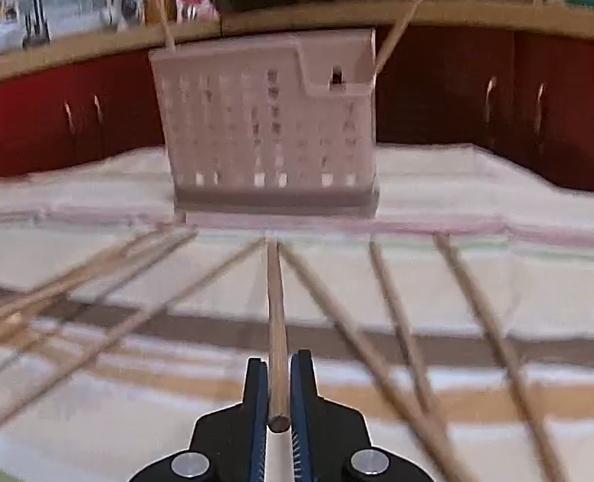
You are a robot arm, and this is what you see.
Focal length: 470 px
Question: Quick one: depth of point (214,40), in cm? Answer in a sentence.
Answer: It's about 105.6 cm away.

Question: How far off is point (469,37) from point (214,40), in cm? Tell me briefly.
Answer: approx 64.4 cm

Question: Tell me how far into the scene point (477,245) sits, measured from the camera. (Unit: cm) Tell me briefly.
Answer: Approximately 32.3 cm.

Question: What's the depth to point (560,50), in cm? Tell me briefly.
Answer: Looks like 54.9 cm.

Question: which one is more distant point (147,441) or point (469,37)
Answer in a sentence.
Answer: The farther one is point (469,37).

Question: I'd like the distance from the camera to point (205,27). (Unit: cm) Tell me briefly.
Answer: Roughly 102.4 cm from the viewpoint.

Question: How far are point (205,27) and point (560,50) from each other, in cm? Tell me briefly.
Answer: ~79.2 cm

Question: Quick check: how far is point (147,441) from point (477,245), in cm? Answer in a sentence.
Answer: The distance is about 25.4 cm.

